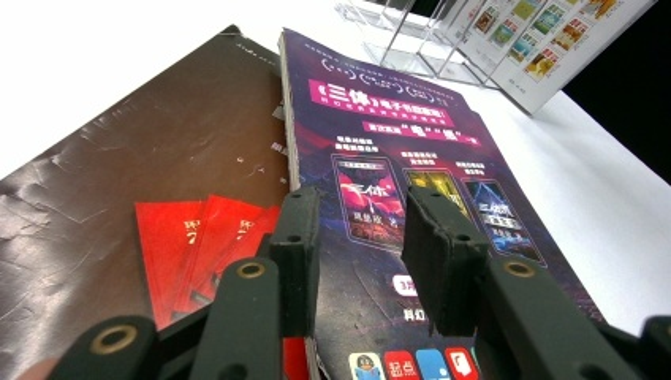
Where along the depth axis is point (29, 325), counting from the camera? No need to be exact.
roughly 0.11 metres

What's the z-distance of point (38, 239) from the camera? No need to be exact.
roughly 0.12 metres

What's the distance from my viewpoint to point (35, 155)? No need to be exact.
roughly 0.14 metres

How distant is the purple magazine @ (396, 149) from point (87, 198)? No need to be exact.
roughly 0.17 metres

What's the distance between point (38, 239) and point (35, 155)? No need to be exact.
roughly 0.04 metres

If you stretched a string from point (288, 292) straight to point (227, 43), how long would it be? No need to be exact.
roughly 0.23 metres

